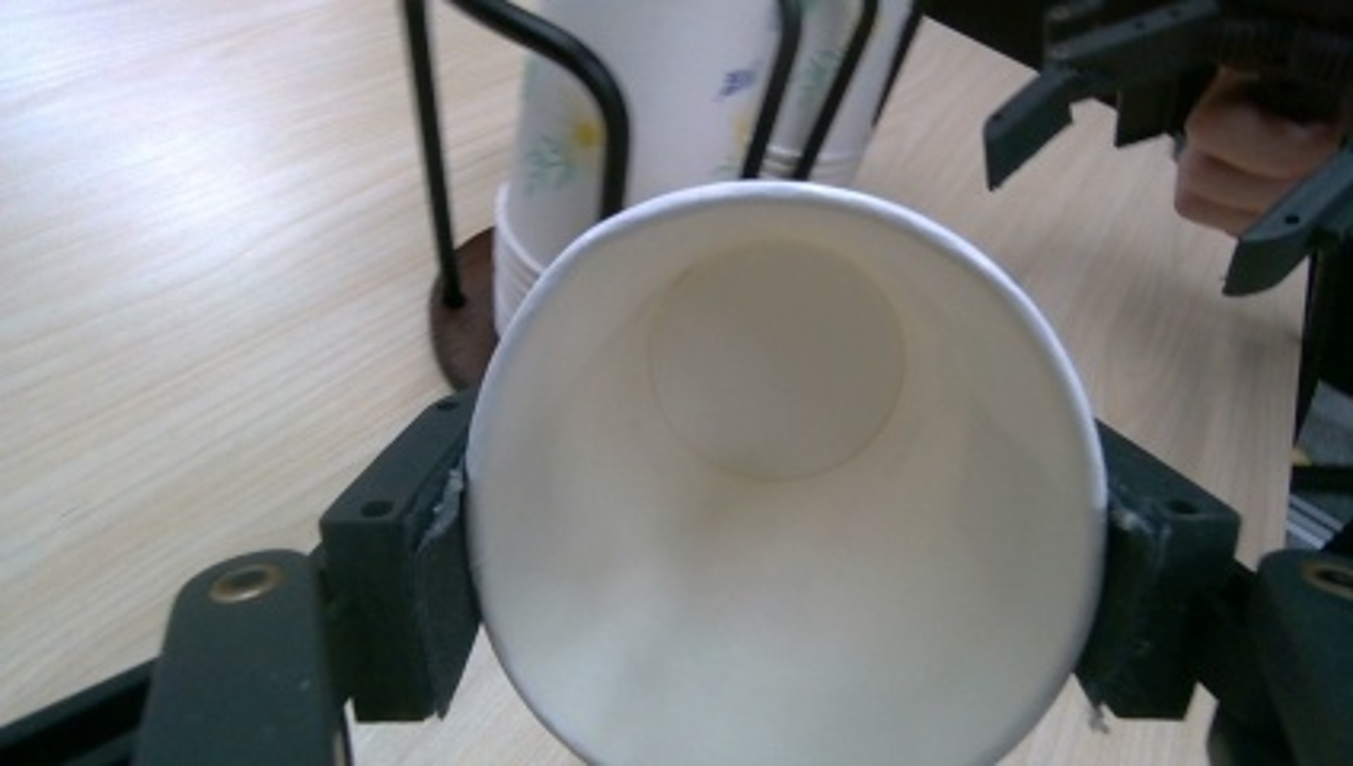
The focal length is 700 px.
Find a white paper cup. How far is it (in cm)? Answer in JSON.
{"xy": [786, 464], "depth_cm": 13.0}
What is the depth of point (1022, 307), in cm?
6.8
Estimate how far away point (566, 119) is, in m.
0.162
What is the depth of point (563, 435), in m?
0.093
